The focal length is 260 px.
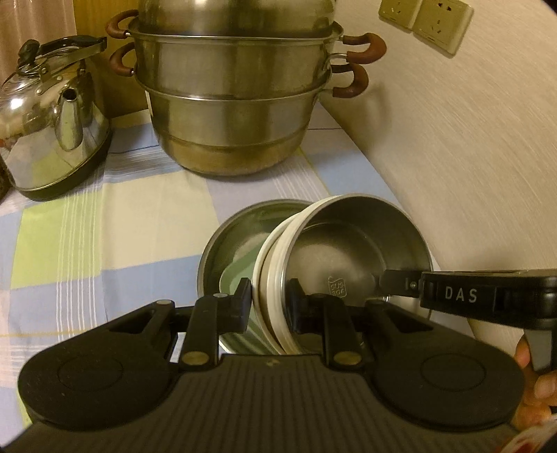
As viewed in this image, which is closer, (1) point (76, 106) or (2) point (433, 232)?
(1) point (76, 106)

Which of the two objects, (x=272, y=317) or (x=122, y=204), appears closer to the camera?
(x=272, y=317)

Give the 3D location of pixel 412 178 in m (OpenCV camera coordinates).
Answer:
(0.228, -0.068, 0.378)

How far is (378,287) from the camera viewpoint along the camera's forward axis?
0.178 meters

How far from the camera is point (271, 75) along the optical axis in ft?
0.828

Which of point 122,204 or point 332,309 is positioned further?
point 122,204

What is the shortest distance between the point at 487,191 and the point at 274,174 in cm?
31.6

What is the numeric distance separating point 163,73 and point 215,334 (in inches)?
11.43

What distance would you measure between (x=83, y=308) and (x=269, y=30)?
37.8cm

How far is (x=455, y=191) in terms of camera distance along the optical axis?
30.2cm

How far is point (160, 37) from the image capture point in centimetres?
20.4

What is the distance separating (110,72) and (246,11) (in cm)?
31.9

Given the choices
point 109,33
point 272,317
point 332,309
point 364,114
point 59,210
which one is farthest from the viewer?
point 364,114

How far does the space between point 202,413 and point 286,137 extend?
339 mm

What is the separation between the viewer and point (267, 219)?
31.1cm

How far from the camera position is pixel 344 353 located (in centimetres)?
6.1

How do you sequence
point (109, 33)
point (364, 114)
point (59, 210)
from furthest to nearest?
1. point (364, 114)
2. point (59, 210)
3. point (109, 33)

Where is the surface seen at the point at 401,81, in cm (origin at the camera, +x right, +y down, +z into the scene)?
(20.7, -22.3, 33.6)

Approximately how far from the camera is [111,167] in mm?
364

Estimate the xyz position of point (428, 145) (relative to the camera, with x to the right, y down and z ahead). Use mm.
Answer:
(234, -114, 330)

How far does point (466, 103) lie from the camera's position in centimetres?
24.4

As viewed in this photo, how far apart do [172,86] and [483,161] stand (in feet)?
1.298

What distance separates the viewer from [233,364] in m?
0.058
